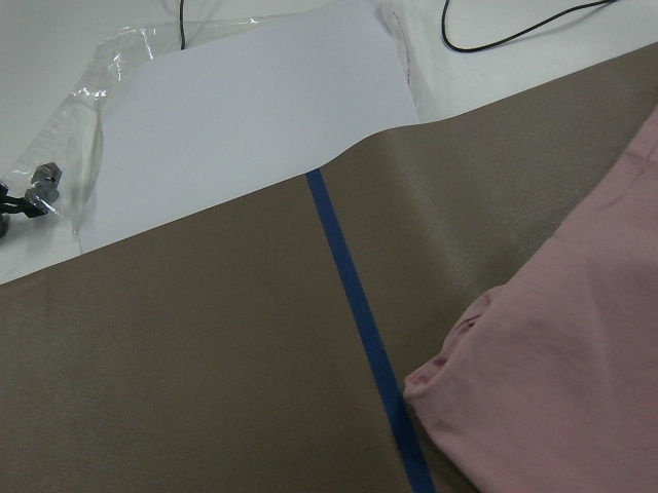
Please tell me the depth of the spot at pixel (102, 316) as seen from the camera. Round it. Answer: 30 centimetres
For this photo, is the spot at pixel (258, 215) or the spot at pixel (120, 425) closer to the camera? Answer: the spot at pixel (120, 425)
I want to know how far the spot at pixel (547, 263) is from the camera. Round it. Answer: 25 centimetres
